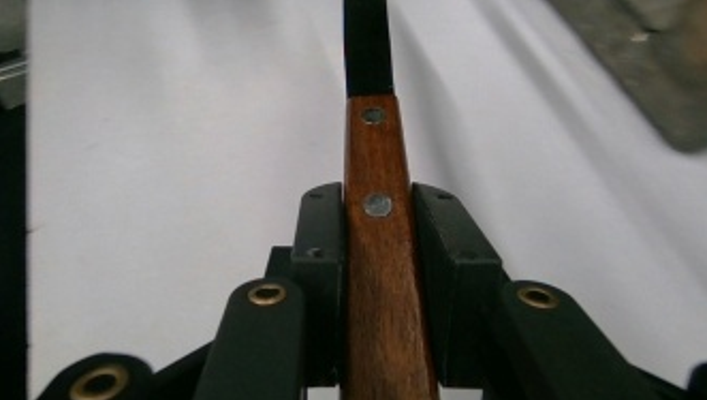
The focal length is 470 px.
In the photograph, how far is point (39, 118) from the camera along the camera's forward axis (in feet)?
0.74

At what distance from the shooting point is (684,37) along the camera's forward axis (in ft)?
0.55

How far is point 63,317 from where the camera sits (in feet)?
0.58

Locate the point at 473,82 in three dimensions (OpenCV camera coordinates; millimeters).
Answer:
(54, -54, 213)

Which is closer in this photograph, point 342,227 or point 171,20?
point 342,227

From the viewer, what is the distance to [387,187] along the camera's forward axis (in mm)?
97

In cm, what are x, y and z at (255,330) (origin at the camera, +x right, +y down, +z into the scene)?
(-1.3, 1.7, 6.2)

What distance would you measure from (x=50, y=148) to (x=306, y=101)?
0.415 feet

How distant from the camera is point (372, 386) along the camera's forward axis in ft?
0.22

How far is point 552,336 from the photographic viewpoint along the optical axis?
6.2 centimetres

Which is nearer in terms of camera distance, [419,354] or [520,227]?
[419,354]

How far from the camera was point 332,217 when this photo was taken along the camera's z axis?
88 millimetres

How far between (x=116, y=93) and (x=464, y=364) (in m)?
0.22

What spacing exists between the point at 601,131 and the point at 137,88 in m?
0.22

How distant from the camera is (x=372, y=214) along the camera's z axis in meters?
0.09

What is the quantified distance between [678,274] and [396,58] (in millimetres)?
143

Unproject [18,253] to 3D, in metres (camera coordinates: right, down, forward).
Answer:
(-0.182, 0.029, 0.242)

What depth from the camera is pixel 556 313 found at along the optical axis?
66mm

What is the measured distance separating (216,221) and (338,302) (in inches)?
5.05

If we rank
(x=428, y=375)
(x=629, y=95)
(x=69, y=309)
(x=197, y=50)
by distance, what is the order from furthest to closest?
(x=197, y=50)
(x=629, y=95)
(x=69, y=309)
(x=428, y=375)

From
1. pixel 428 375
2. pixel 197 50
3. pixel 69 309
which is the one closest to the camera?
pixel 428 375

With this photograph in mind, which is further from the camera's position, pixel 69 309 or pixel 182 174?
pixel 182 174

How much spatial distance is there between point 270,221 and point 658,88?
16.1 centimetres
